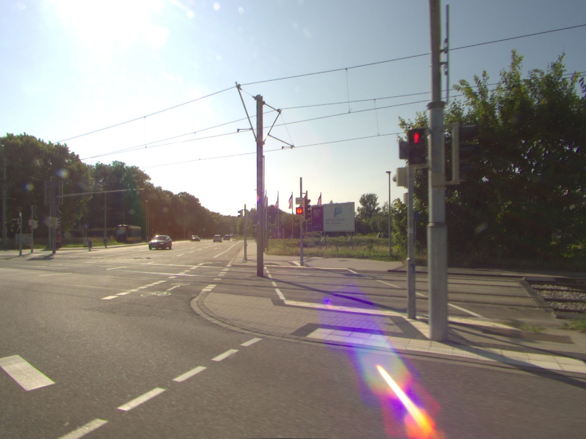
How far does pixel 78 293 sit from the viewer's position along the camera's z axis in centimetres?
970

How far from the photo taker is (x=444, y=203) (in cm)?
547

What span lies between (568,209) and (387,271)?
1108cm

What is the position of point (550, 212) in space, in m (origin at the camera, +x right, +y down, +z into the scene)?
(13.12, -0.32, 18.66)

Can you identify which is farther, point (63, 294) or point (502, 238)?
point (502, 238)

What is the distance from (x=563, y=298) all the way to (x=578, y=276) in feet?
22.6

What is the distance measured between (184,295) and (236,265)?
10062mm

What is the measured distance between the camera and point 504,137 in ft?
59.3

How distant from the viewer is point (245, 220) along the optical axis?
77.3 ft

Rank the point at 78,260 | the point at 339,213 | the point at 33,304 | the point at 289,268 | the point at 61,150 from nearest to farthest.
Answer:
the point at 33,304 → the point at 289,268 → the point at 78,260 → the point at 339,213 → the point at 61,150

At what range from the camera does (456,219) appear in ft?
69.2

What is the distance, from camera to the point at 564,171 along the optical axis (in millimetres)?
18039

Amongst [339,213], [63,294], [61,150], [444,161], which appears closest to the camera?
[444,161]

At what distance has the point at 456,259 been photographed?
20167 millimetres

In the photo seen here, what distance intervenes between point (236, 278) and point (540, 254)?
1554 cm

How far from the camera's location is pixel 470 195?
20.1 m

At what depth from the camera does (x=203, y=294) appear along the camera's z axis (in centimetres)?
987

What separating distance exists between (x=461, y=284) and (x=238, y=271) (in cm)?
929

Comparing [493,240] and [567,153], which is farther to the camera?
[493,240]

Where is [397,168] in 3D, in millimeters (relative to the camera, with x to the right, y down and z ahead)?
(2137, -1001, 7455)

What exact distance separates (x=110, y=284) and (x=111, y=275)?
3.63 metres

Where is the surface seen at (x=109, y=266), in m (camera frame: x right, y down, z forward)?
(-10.05, 2.50, 19.42)
